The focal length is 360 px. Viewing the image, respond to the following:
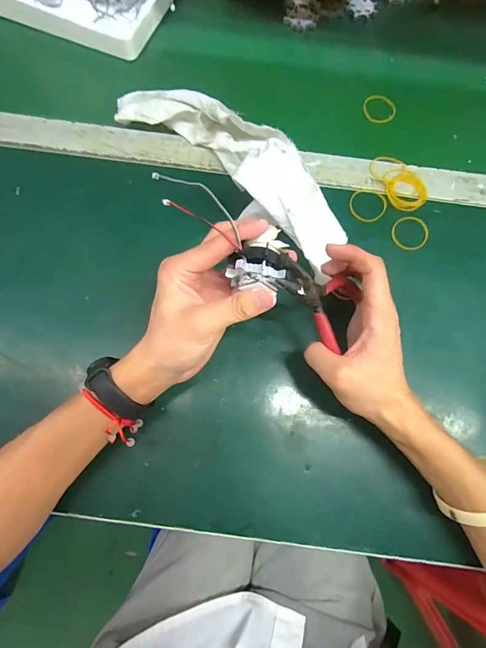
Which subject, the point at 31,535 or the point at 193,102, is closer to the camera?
the point at 31,535

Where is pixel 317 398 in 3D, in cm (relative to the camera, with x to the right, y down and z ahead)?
(7.1, 7.1, 34.1)

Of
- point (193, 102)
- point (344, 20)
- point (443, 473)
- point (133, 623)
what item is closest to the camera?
point (443, 473)

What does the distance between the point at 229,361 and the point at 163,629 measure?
30.0 centimetres

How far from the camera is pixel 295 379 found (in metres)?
0.343

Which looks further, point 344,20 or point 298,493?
point 344,20

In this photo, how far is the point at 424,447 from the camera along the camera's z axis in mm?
274

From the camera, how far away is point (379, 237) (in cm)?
37.9

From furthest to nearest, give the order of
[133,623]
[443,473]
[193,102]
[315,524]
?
[133,623], [193,102], [315,524], [443,473]

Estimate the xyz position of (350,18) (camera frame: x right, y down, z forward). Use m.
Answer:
(0.143, -0.407, 0.475)

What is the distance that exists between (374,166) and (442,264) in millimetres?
131

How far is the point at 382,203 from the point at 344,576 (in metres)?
0.449

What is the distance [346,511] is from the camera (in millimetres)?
313

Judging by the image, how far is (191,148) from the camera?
15.71 inches

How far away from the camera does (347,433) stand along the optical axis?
33.0 centimetres

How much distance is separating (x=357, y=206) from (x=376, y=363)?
0.644ft

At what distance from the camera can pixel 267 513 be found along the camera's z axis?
1.014 feet

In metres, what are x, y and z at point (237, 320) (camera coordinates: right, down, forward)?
(-0.004, -0.003, 0.254)

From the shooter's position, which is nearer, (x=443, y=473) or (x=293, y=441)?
(x=443, y=473)

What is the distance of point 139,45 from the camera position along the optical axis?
436 mm

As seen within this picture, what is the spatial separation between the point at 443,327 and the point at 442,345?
19 millimetres

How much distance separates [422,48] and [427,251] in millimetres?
298

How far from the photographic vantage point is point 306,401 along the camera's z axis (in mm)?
339
